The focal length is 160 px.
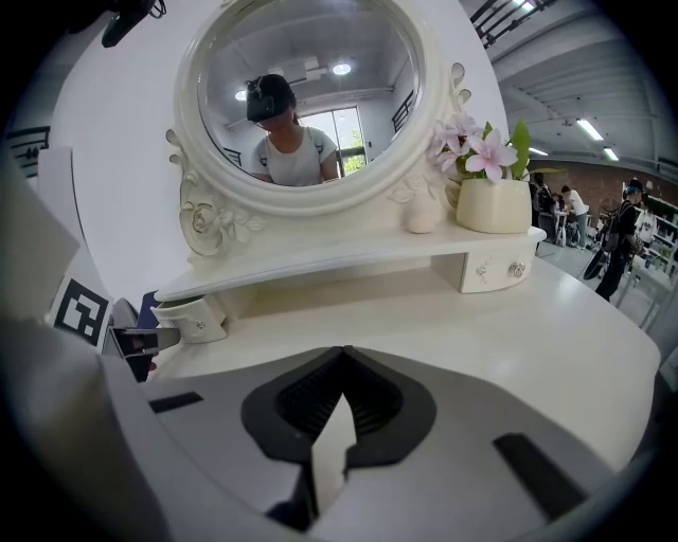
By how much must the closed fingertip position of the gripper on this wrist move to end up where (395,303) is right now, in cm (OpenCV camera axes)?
(9.0, -0.1, 12.8)

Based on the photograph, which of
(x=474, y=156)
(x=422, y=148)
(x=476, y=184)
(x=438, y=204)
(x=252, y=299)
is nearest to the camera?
(x=474, y=156)

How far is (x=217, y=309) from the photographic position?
0.223 meters

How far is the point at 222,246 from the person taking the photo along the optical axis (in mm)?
289

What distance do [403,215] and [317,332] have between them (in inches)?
9.73

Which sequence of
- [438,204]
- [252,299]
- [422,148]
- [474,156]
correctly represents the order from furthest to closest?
[252,299], [438,204], [422,148], [474,156]

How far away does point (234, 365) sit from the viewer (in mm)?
173

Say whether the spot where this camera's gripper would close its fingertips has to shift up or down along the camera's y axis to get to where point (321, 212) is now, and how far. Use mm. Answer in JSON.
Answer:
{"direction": "up", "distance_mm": 150}

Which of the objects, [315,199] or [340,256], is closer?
[340,256]

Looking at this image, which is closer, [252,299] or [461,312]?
[461,312]

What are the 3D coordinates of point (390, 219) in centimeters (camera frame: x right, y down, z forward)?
(9.0, -9.2, 28.0)

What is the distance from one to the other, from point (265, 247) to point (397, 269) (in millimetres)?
269

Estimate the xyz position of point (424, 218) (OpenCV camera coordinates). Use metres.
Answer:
(0.119, -0.073, 0.209)

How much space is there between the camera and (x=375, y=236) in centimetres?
25.4

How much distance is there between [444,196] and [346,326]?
28.2cm

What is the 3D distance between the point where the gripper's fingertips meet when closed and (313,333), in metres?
0.114

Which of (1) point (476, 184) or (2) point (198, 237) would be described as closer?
(1) point (476, 184)

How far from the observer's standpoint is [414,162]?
0.225 metres

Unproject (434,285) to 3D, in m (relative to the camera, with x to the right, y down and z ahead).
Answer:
(0.160, 0.027, 0.251)

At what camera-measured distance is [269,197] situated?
0.243 meters

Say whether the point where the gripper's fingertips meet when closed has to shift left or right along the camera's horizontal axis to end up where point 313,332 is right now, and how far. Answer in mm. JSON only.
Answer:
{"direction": "left", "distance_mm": 32}

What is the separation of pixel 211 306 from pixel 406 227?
362 millimetres

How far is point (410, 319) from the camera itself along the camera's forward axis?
20.1 cm

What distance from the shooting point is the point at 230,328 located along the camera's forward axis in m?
0.239

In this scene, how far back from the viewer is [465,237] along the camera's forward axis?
0.179m

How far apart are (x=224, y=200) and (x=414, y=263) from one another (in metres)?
0.398

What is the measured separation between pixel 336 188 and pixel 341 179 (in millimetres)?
19
